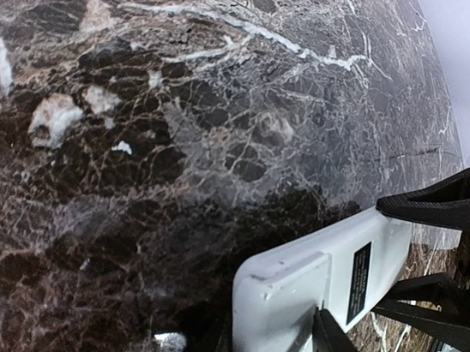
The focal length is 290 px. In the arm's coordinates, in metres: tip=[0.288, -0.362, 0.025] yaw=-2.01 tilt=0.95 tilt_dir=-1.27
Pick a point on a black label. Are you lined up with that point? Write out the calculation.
Black label: at (361, 265)
Where the gripper would land if it went straight down: (274, 323)
Error right in the picture ≈ 0.043 m
Error up in the picture ≈ 0.016 m
Picture right, in the arm's axes = (cos(yaw), sin(yaw)) = (cos(-2.01), sin(-2.01)) = (-0.425, -0.905)
Picture up, in the arm's axes = (-sin(yaw), cos(yaw)) = (0.905, -0.425)
Move = error right * picture right + error up * picture up = 0.043 * (-0.425, -0.905) + 0.016 * (0.905, -0.425) = (-0.004, -0.046) m
Goal = tip + move = (0.288, -0.362) + (-0.004, -0.046) = (0.284, -0.408) m
Distance to move = sqrt((-0.004)^2 + (-0.046)^2) = 0.046 m
Lined up (within 0.02 m)? 0.046 >= 0.02, so no
